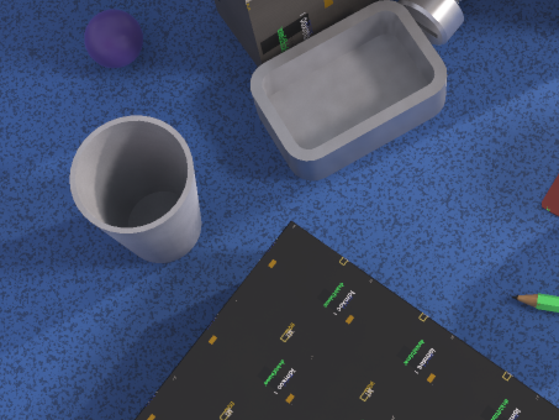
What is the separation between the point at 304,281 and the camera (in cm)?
63.6

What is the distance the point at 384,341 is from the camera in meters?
0.62

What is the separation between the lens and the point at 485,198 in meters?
0.70

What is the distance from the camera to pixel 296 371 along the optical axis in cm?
62.1

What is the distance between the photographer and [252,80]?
2.317 feet

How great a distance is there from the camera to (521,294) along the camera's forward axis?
682 millimetres

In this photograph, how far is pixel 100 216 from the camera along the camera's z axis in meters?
0.66

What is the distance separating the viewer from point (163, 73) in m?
0.75

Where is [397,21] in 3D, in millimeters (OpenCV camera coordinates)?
(70, -112, 717)

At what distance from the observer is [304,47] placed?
71.0 centimetres
